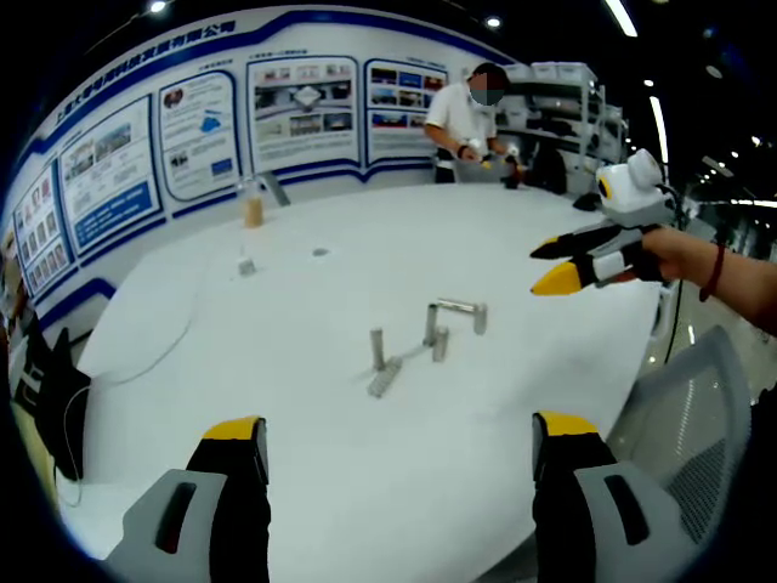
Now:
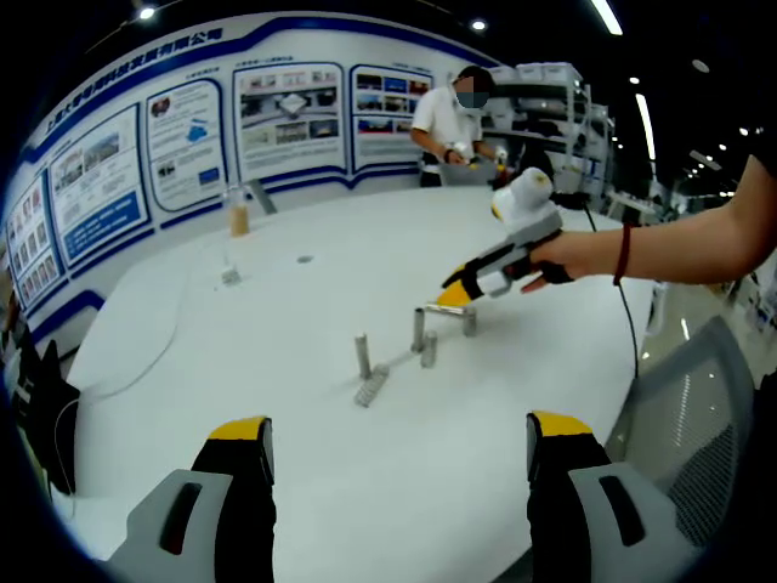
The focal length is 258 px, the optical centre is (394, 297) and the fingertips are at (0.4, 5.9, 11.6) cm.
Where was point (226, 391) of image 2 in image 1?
[238, 382]
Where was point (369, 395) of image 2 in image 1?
[383, 386]
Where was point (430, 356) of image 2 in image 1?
[441, 350]
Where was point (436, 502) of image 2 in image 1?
[444, 493]
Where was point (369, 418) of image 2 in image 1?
[381, 410]
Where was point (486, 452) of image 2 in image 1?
[493, 447]
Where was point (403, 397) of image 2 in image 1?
[415, 390]
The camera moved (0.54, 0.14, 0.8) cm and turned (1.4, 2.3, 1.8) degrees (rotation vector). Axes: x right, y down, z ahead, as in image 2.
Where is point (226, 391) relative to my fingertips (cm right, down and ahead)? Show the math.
Match in image 1: (238, 382)
Lens distortion: too large to triangulate
Depth ~ 24.4 cm
Right of the camera ~ -20.0 cm
Down from the camera ~ 11.2 cm
Offset = (right, down, depth) - fingertips = (-20.0, 11.2, 24.4) - (0.4, 5.9, 11.6) = (-20.4, 5.3, 12.8) cm
Between the fingers? no
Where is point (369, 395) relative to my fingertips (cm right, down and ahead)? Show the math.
Match in image 1: (383, 386)
Lens distortion: small
With the camera's turn undone = (383, 386) rotated by (-1.4, -2.3, -1.8) degrees = (375, 394)
Parallax in x = 375 - 369 = 6 px, too small to triangulate
Depth ~ 25.1 cm
Right of the camera ~ -2.6 cm
Down from the camera ~ 10.0 cm
Offset = (right, down, depth) - fingertips = (-2.6, 10.0, 25.1) - (0.4, 5.9, 11.6) = (-3.0, 4.1, 13.5) cm
Between the fingers? no
